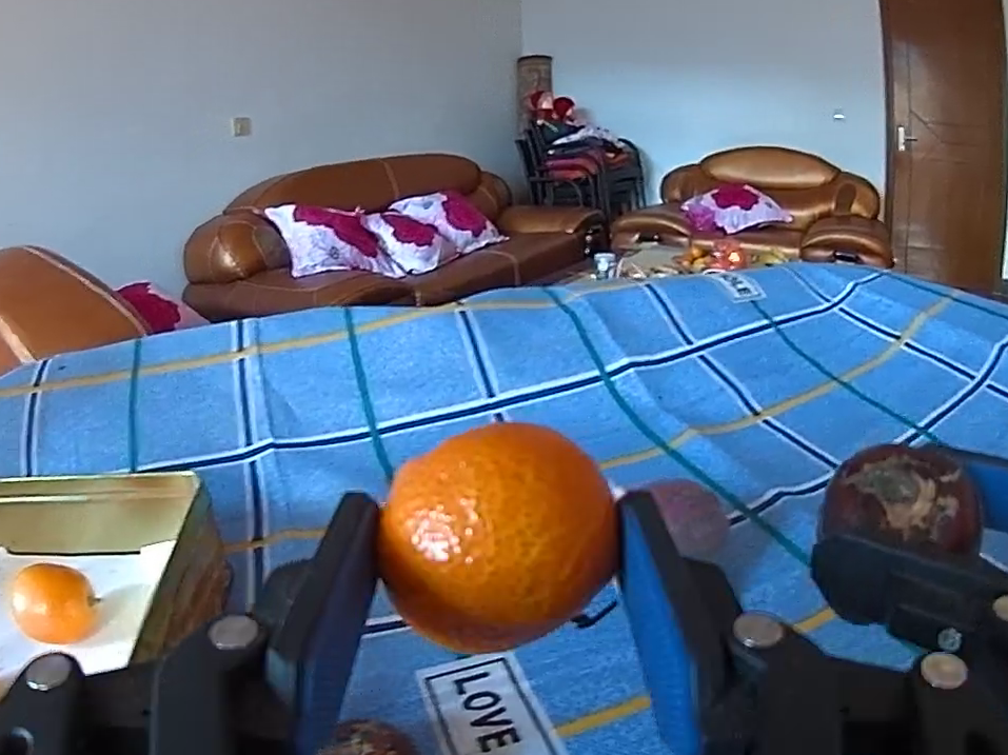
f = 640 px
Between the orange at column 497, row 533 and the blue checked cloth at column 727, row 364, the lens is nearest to the orange.
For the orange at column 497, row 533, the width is 43mm.
